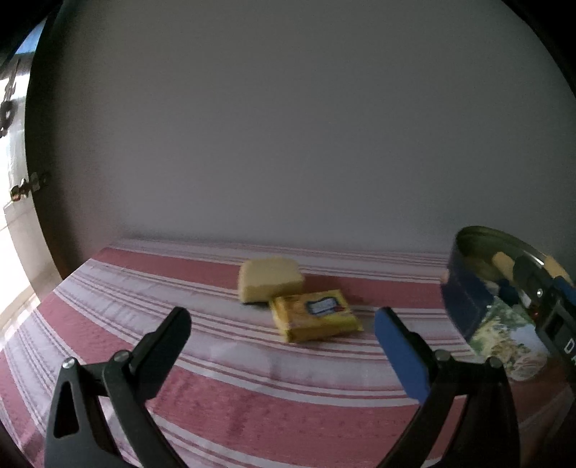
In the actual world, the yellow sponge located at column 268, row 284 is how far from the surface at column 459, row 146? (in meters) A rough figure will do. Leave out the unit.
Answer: 0.40
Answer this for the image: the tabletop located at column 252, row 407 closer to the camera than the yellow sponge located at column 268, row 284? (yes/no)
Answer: yes
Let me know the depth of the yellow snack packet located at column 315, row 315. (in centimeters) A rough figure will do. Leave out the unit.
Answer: 21
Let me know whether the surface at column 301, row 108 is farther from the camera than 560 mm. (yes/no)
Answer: no
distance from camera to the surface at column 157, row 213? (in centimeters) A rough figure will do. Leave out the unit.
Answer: 43
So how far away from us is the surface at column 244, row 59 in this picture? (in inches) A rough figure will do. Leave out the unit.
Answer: 10
